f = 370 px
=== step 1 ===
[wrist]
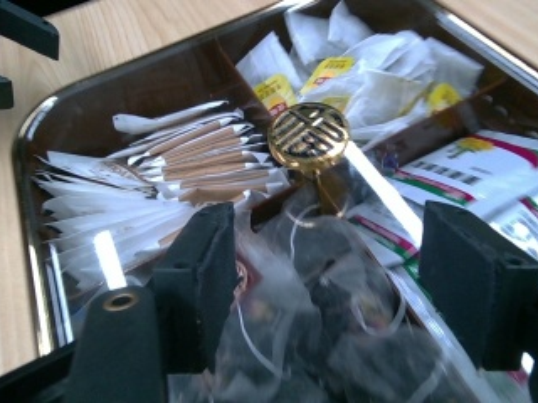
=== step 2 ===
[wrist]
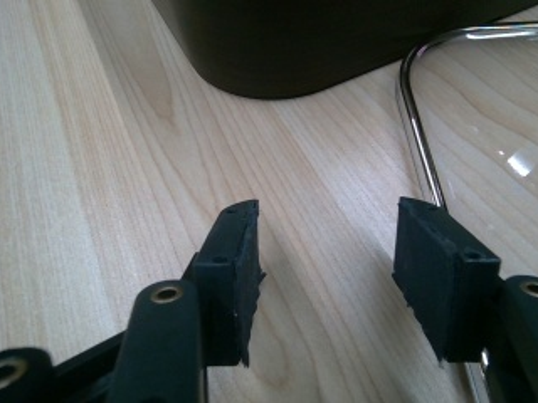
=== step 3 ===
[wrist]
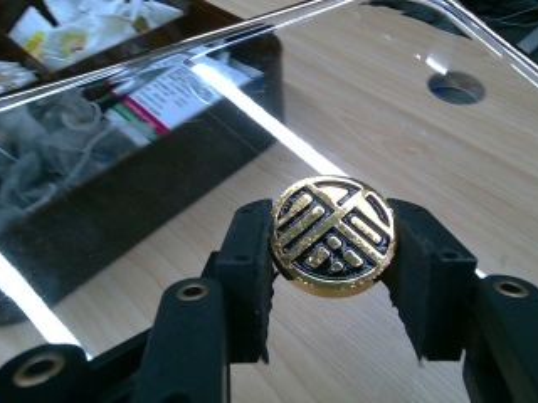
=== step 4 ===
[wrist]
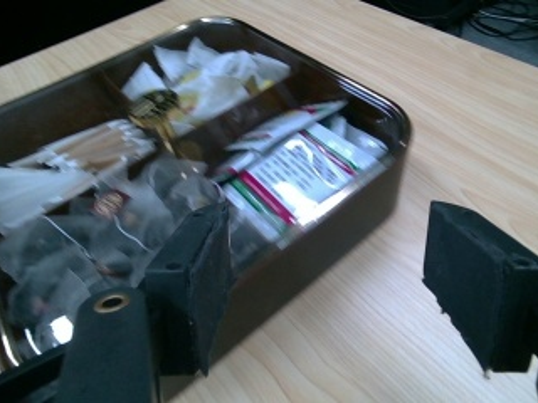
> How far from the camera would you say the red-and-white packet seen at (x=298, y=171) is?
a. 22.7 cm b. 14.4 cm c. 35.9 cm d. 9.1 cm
a. 22.7 cm
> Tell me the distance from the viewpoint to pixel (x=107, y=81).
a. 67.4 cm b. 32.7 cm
b. 32.7 cm
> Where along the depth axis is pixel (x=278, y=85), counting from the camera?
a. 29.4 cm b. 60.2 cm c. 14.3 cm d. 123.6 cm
a. 29.4 cm
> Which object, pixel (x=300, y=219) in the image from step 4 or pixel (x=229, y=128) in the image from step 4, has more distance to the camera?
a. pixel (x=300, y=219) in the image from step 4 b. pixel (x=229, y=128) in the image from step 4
b. pixel (x=229, y=128) in the image from step 4
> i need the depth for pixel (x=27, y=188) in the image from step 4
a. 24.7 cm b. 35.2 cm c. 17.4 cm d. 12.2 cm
a. 24.7 cm
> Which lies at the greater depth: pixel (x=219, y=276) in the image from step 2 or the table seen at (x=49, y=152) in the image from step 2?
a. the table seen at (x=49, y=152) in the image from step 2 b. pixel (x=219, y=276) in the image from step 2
a. the table seen at (x=49, y=152) in the image from step 2
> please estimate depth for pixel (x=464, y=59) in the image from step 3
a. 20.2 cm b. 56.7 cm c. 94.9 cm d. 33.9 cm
d. 33.9 cm
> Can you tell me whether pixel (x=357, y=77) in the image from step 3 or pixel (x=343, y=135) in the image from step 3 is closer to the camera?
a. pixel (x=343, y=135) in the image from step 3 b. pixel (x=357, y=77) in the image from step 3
a. pixel (x=343, y=135) in the image from step 3
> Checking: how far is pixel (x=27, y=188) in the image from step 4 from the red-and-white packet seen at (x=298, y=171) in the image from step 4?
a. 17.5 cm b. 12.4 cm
a. 17.5 cm
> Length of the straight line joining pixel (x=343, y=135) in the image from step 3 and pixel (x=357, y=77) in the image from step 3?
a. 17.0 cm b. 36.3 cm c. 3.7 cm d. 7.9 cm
d. 7.9 cm
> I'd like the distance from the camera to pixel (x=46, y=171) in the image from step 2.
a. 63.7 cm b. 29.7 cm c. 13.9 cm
c. 13.9 cm
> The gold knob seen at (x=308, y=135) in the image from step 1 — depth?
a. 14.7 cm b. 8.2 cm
a. 14.7 cm
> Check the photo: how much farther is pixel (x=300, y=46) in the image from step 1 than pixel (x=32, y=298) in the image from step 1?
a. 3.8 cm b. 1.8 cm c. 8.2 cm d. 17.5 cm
c. 8.2 cm
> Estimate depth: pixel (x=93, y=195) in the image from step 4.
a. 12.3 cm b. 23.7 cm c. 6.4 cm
b. 23.7 cm
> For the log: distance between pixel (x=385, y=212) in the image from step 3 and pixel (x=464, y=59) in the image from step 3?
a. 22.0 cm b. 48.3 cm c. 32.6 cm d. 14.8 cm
c. 32.6 cm
